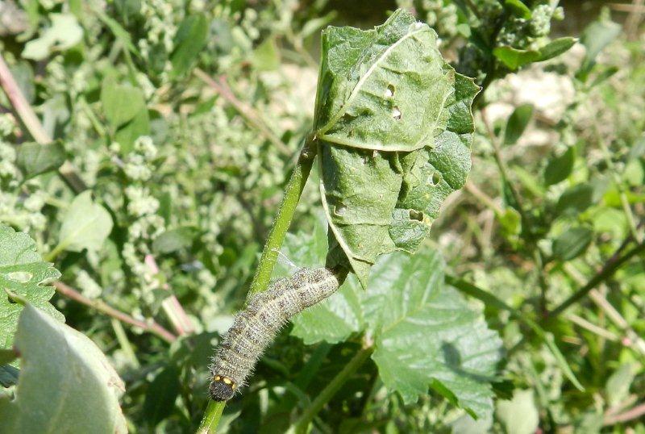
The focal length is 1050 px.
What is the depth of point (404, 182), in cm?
13.2
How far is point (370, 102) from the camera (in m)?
0.12
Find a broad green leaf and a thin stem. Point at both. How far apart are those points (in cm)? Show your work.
Broad green leaf: at (387, 139), depth ≈ 12.6 cm
Thin stem: at (270, 252), depth ≈ 12.9 cm
Gap across the image ≈ 2.0 cm
Depth gap = 12.9 - 12.6 = 0.3 cm
Distance = √(gap across the image² + depth gap²) = √(2.0² + 0.3²) = 2.0 cm
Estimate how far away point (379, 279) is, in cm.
19.2
